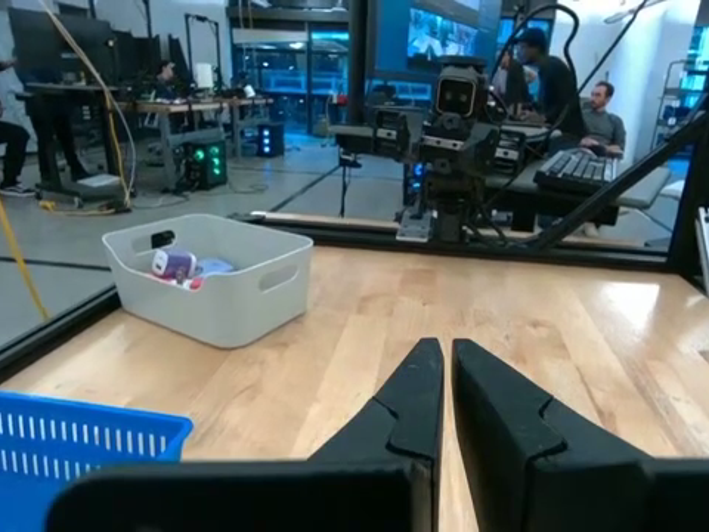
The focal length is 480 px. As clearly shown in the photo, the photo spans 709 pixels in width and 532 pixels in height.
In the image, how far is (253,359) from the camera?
0.459 m

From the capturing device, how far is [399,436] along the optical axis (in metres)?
0.062

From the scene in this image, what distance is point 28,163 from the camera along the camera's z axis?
417.0 centimetres

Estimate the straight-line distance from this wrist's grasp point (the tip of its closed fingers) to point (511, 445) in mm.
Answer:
45

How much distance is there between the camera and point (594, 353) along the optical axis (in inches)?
18.60

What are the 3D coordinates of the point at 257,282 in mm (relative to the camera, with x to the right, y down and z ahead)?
(-90, 16, 466)

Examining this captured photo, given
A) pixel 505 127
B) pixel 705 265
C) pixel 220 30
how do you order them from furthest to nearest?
pixel 220 30 > pixel 705 265 > pixel 505 127

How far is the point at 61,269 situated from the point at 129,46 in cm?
187.9

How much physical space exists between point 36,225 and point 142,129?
1040 millimetres

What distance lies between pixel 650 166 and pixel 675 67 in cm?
290.7

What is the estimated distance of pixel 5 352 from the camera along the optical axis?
17.20 inches

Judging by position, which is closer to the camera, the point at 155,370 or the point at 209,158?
the point at 155,370

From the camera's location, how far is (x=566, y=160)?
1.043 meters

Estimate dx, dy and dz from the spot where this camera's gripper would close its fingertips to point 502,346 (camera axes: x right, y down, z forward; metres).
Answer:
(0.135, 0.064, 0.380)

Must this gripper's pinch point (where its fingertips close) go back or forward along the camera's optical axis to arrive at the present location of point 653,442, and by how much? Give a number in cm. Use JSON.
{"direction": "forward", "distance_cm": 24.1}

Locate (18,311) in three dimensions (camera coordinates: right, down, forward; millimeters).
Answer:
(-1490, 202, 2266)

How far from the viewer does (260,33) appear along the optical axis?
422.8 centimetres

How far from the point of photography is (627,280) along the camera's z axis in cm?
66.5

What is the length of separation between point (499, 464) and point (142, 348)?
0.465 meters

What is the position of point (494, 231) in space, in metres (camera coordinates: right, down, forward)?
(0.237, -0.058, 0.790)

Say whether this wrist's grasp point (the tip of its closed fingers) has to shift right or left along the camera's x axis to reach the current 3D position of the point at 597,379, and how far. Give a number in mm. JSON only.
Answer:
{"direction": "right", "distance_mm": 209}

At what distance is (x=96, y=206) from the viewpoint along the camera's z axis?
3.739 m

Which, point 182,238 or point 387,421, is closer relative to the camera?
point 387,421

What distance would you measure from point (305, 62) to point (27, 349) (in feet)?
13.805

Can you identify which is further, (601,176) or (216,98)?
(216,98)

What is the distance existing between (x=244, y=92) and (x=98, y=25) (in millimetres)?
1092

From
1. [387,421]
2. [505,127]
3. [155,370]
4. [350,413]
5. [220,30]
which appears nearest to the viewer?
[387,421]
